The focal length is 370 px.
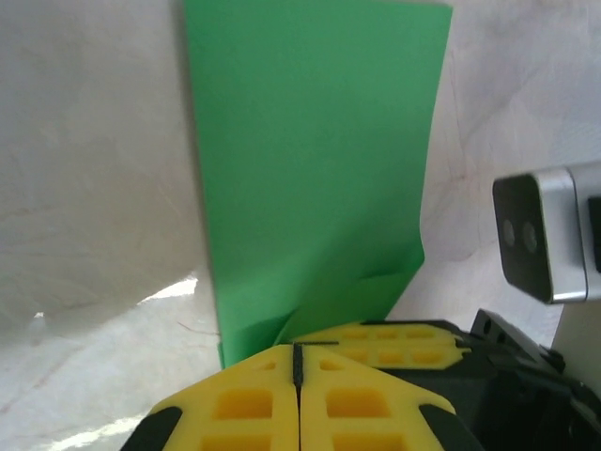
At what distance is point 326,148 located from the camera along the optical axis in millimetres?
119

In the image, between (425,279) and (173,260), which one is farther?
(425,279)

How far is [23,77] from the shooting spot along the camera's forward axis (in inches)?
2.73

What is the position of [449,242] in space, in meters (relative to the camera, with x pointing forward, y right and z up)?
(0.188, 0.079, -0.008)

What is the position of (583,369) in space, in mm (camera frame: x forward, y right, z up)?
(121, 96, -47)

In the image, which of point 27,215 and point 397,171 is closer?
point 27,215

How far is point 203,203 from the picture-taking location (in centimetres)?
10.0

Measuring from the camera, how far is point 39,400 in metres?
0.09

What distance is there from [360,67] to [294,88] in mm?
26

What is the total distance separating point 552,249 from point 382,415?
0.270ft

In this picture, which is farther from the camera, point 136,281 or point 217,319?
point 217,319

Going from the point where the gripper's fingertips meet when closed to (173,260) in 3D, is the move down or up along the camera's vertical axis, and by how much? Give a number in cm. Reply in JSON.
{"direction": "up", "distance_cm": 2.6}

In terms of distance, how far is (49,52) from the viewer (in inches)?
2.76

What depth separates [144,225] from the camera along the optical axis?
9.3 centimetres

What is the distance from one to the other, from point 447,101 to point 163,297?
5.04 inches

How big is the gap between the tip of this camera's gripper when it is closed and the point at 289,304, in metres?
0.04

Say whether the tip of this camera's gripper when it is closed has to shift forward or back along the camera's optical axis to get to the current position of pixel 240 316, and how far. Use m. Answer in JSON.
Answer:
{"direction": "forward", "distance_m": 0.028}

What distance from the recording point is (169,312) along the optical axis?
10.6 cm

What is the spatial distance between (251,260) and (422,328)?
74 mm

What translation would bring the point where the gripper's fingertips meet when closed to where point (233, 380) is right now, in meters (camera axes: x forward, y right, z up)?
(-0.021, -0.013, 0.005)

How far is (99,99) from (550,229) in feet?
0.42

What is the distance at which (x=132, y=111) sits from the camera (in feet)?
0.27

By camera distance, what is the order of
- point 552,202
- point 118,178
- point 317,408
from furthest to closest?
1. point 552,202
2. point 118,178
3. point 317,408

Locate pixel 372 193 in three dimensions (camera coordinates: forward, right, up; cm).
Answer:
(13.8, 2.9, 1.3)

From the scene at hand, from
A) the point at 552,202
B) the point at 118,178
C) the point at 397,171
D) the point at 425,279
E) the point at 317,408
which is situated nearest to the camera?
the point at 317,408

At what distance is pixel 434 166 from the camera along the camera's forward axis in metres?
0.16
